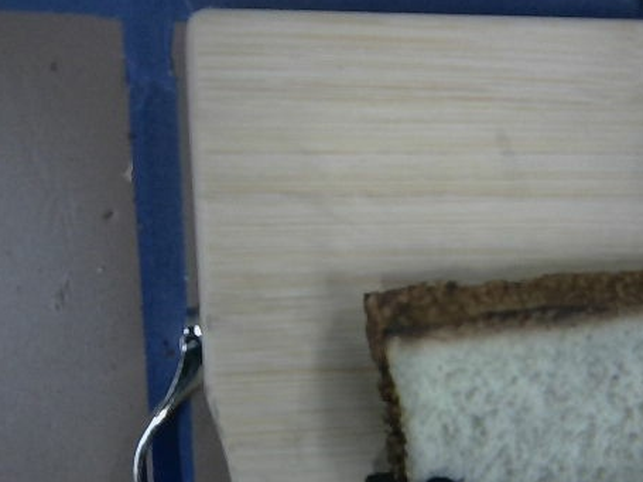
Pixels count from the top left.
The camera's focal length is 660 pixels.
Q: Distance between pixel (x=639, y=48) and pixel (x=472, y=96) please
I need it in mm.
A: I'd say 37 millimeters.
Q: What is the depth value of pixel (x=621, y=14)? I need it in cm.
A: 14.4 centimeters or so.
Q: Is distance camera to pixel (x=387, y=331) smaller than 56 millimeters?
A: No.
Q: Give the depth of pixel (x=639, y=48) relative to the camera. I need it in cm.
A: About 13.4 centimeters.
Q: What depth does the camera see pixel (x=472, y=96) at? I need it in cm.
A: About 13.3 centimeters.
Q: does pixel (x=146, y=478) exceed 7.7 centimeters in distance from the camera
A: Yes.
